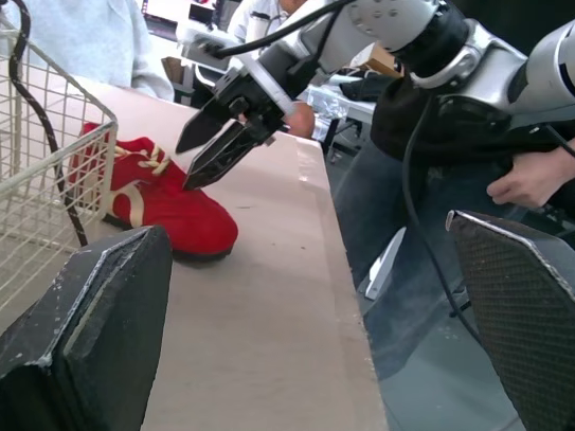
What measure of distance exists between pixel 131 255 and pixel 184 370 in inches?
7.68

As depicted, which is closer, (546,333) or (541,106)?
(546,333)

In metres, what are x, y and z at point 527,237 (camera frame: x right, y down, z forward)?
(0.042, 0.004, 0.075)

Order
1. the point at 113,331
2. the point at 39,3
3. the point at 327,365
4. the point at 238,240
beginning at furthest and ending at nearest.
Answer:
the point at 39,3
the point at 238,240
the point at 327,365
the point at 113,331

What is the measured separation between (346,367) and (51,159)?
223 mm

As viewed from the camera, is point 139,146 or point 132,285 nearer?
point 132,285

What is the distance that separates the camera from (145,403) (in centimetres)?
7.8

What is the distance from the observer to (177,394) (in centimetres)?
23.2

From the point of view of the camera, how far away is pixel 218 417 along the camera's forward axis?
0.23 metres

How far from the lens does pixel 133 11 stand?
1.02m

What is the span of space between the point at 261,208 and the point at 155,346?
0.38m

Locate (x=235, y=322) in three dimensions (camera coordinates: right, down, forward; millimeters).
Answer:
(-36, 75, 296)

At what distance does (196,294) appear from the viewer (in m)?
0.31

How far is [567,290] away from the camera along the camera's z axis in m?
0.07

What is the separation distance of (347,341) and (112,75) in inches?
36.70

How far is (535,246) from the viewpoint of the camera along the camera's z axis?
0.238ft

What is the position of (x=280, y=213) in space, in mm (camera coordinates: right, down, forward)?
(-8, -3, 459)

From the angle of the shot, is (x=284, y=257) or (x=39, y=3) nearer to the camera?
(x=284, y=257)

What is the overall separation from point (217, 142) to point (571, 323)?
310 millimetres

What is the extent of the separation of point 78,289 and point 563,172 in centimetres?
70.6

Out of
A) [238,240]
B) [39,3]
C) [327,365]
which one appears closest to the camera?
[327,365]

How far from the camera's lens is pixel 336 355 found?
0.29 m

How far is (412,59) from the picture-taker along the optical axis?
34.6 cm
